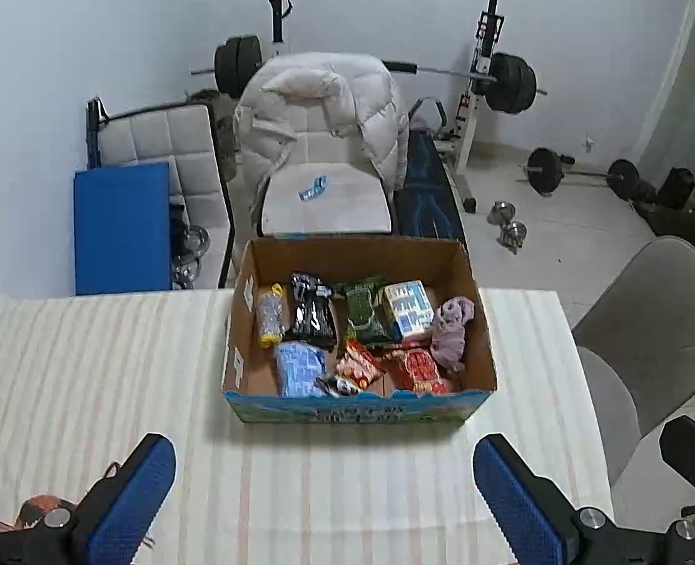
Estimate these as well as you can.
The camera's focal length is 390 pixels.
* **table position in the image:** [82, 378]
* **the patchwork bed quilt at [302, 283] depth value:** Not found.
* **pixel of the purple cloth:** [453, 329]
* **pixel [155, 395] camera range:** 50 cm.
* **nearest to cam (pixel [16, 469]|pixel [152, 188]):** Pixel [16, 469].
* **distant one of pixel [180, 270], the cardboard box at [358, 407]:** Pixel [180, 270].
